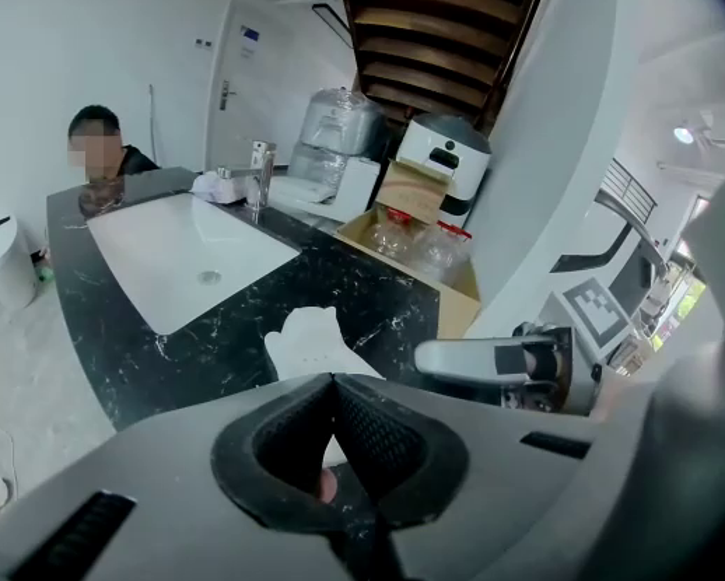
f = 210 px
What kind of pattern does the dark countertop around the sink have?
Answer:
White marble-like veining
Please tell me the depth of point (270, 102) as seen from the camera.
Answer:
206.7 centimetres
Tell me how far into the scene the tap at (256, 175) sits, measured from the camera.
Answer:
41.8 centimetres
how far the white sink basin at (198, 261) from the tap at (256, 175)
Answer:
26.5 centimetres
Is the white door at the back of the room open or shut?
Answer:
Shut
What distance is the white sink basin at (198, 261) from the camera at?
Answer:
28.4 centimetres
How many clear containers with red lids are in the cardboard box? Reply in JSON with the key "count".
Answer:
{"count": 2}
